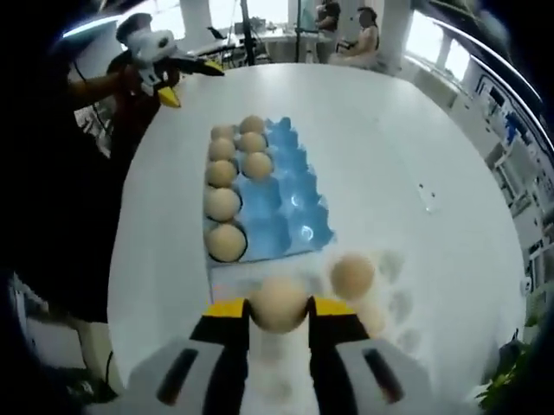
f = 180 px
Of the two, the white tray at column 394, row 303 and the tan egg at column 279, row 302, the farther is the white tray.
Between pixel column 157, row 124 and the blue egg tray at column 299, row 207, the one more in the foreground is the blue egg tray at column 299, row 207.
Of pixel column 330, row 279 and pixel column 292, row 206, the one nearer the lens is pixel column 330, row 279.
